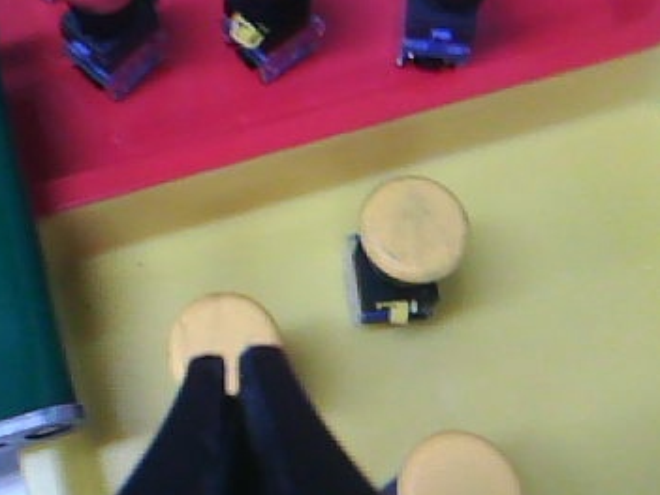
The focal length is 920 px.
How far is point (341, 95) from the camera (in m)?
0.410
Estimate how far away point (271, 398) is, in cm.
9.7
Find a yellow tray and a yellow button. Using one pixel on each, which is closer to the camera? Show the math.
Yellow tray: at (634, 330), depth ≈ 37.1 cm
Yellow button: at (412, 221), depth ≈ 31.2 cm
Comparison: 31.2 < 37.1
Closer to the camera: yellow button
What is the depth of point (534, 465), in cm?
35.2
